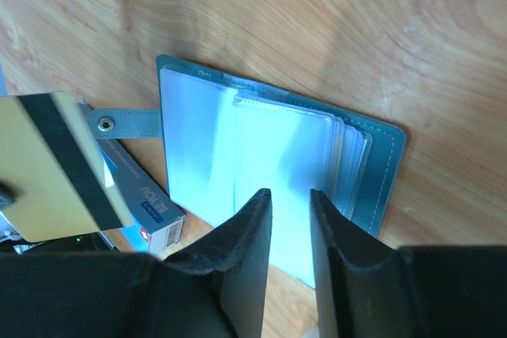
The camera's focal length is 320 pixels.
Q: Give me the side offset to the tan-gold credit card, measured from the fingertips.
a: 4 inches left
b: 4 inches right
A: a
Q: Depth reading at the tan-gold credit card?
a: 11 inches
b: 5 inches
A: b
